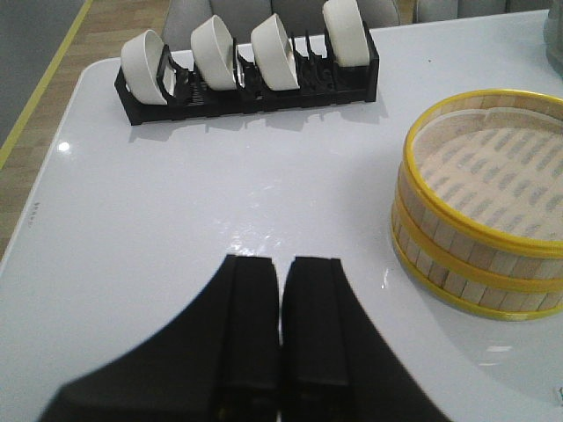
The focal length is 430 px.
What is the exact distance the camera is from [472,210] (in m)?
0.425

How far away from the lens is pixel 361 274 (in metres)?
0.490

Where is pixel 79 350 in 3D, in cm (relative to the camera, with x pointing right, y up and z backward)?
(-21.4, -16.8, -45.9)

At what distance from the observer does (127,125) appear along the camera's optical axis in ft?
2.335

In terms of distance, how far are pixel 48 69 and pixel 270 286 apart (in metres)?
2.696

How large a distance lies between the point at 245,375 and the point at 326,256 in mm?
447

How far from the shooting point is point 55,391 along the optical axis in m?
0.432

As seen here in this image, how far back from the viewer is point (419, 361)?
0.421 m

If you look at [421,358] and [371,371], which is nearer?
[371,371]

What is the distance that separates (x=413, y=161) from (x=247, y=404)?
0.377 m

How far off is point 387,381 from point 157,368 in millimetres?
38

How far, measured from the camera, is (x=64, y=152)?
2.221 feet

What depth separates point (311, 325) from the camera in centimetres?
8.6

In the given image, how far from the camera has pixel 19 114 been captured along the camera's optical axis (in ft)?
6.853

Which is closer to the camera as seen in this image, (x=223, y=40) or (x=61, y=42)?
(x=223, y=40)

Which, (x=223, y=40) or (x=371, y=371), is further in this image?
(x=223, y=40)

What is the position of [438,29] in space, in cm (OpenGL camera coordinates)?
(29.8, 30.9, -82.9)

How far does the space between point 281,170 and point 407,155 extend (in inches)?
9.01

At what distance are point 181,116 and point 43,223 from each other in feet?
0.842

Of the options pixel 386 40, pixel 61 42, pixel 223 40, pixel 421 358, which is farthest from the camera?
pixel 61 42

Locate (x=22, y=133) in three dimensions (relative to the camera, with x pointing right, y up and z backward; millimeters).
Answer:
(-1202, 270, -2013)

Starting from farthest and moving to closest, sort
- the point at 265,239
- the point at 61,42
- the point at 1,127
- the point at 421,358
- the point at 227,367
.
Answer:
the point at 61,42
the point at 1,127
the point at 265,239
the point at 421,358
the point at 227,367

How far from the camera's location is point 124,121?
2.355ft
